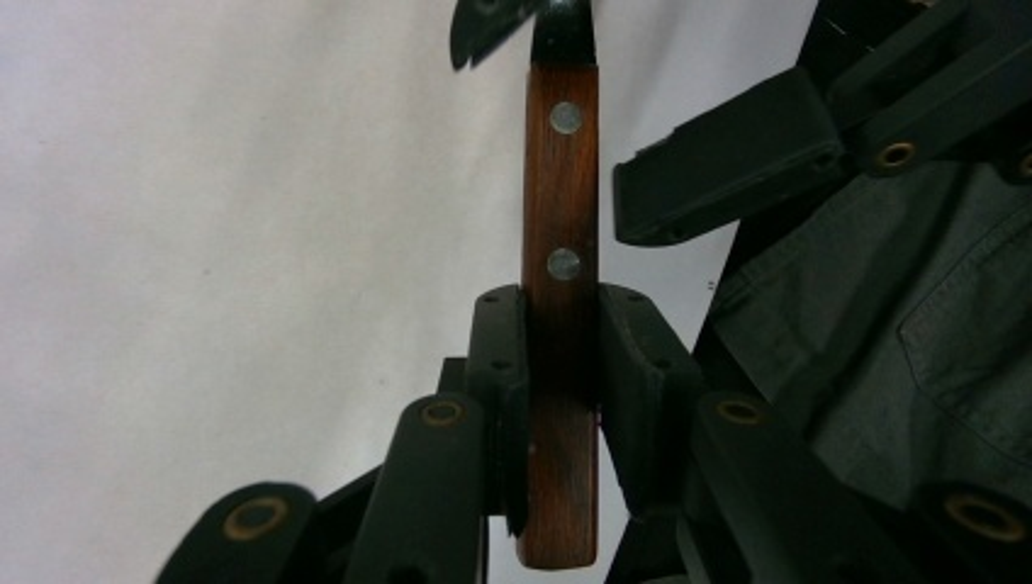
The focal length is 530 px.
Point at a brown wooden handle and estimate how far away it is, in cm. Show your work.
Position in the image: (561, 178)
Edge pixels: (530, 316), (595, 317)
Span in the image = sqrt((595 - 530)**2 + (317 - 316)**2) = 65 px
True span ~ 1.1 cm
Distance = focal length * true span / span in the image = 530 * 1.1 / 65 = 9.0 cm
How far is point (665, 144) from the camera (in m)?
0.11
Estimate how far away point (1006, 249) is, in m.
0.23
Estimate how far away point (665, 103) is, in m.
0.17
